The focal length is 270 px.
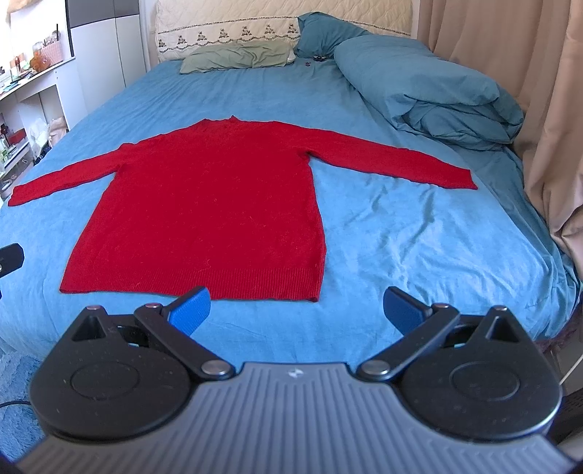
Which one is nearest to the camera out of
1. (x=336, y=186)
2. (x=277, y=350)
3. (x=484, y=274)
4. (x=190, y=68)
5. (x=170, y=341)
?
(x=170, y=341)

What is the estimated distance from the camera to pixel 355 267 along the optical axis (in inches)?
15.33

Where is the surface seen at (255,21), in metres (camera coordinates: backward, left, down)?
(-1.344, 0.260, -1.362)

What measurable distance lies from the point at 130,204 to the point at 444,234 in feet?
1.993

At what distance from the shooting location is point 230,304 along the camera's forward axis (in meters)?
0.341

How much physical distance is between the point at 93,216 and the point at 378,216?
0.565 meters

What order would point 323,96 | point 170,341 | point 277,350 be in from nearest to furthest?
point 170,341 → point 277,350 → point 323,96

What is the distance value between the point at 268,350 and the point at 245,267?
12.5cm

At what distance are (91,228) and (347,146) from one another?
603 millimetres

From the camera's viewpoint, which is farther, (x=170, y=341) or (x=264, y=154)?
(x=264, y=154)

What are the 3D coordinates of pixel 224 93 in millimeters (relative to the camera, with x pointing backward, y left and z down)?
(-998, 296, -581)

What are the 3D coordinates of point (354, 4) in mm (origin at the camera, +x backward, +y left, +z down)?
(-1276, -389, -1501)

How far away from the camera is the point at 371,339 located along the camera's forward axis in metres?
0.308

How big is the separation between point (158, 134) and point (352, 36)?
1.348m

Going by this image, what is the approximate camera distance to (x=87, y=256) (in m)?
0.370

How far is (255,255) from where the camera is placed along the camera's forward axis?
0.390m

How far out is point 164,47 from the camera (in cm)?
140.3

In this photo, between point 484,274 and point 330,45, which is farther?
point 330,45

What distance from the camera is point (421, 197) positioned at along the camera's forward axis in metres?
0.511

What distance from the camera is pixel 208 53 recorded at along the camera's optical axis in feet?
4.190

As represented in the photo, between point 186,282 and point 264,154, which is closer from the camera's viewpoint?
point 186,282

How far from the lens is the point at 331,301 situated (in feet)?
1.146

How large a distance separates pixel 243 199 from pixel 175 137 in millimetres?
373
